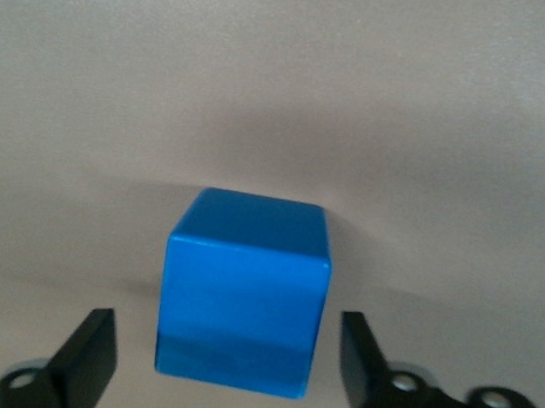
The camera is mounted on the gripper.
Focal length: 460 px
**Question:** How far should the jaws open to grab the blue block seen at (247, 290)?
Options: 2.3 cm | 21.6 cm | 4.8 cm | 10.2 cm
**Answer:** 4.8 cm

